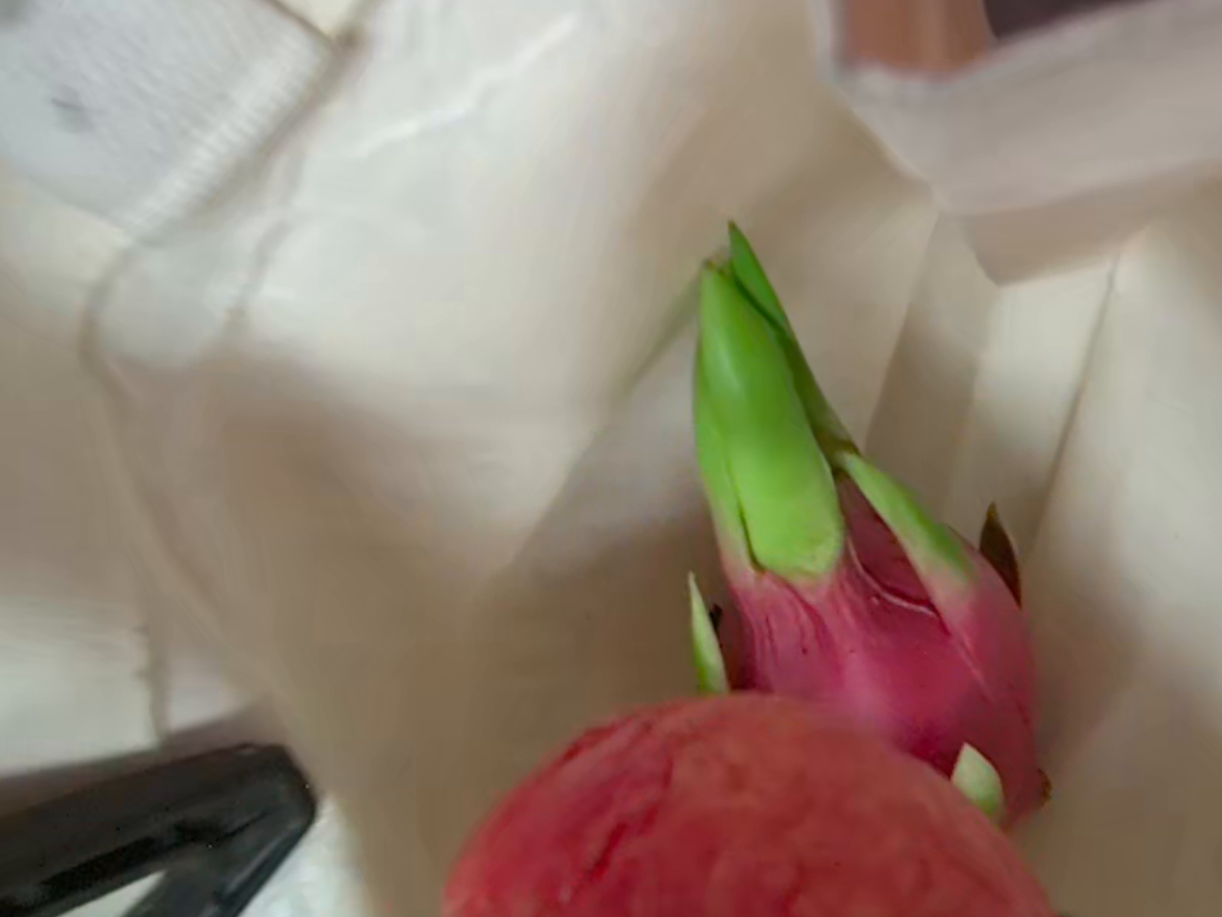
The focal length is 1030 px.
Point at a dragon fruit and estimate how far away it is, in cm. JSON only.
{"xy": [882, 629], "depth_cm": 23.3}
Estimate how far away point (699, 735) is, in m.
0.083
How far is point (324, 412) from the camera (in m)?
0.168
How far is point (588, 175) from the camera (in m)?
0.149
